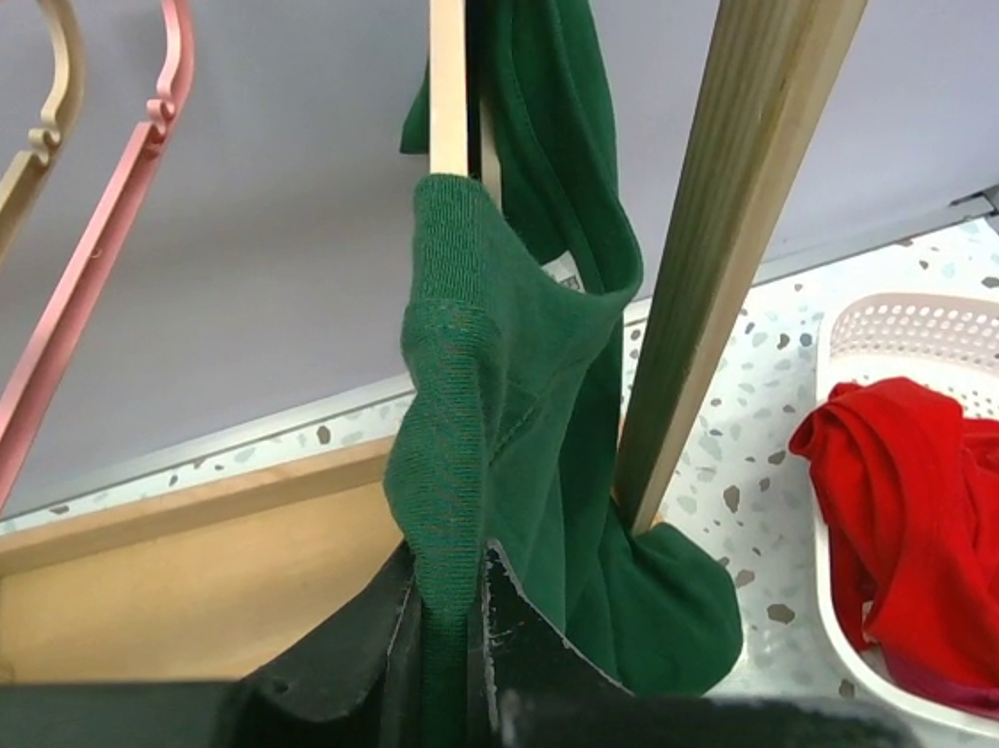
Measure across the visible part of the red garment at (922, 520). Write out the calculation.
Actual size ≈ 20.4 cm
Opposite edges: (900, 379), (947, 679)
Size in the image = √((947 - 900)² + (679 - 379)²) = 304 px
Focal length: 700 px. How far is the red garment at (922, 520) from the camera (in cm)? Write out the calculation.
Distance from the camera = focal length · actual size / size in the image = 700 · 20.4 / 304 = 47.0 cm
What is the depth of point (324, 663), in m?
0.079
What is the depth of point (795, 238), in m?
0.720
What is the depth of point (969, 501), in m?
0.443
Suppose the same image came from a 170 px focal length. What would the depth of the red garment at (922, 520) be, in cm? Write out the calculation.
Distance from the camera = focal length · actual size / size in the image = 170 · 20.4 / 304 = 11.4 cm
